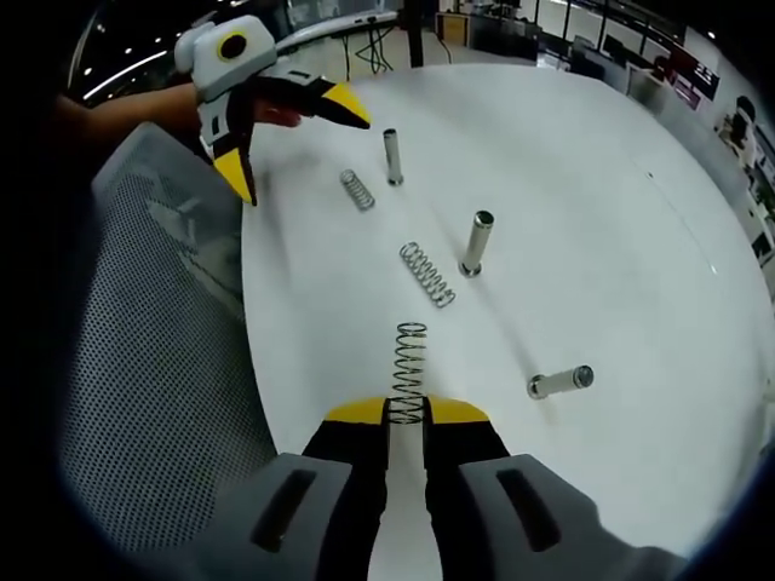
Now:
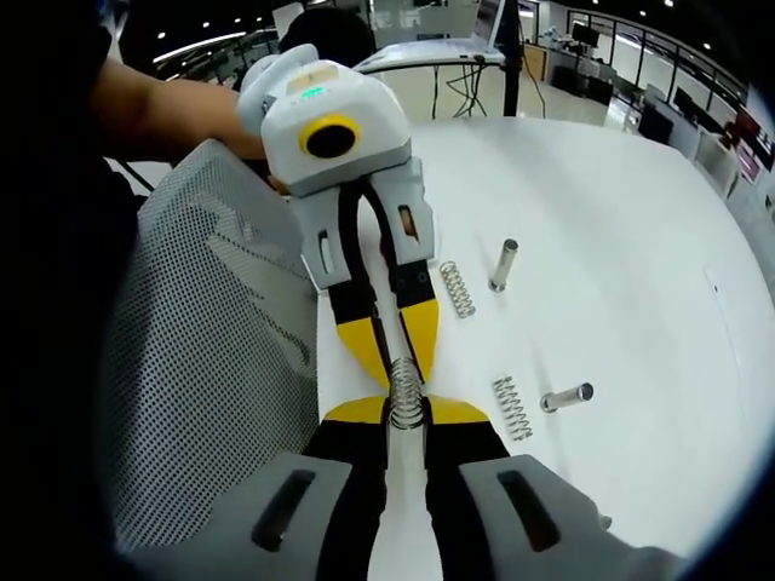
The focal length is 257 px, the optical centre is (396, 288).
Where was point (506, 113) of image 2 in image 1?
[413, 65]
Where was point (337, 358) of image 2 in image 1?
[256, 272]
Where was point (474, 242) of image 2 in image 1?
[371, 155]
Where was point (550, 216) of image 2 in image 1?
[446, 126]
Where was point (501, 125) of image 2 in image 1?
[404, 74]
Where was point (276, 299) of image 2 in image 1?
[205, 243]
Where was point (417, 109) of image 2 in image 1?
hidden
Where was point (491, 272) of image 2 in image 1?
[387, 172]
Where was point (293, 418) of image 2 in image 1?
[227, 344]
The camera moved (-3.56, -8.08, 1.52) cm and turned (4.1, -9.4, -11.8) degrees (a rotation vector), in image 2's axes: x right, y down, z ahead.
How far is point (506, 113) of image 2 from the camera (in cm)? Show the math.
Match in image 1: (413, 65)
Lens distortion: too large to triangulate
Depth by eye ~ 50.7 cm
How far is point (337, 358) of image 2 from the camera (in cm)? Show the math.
Match in image 1: (256, 272)
Lens distortion: too large to triangulate
Depth by eye ~ 20.9 cm
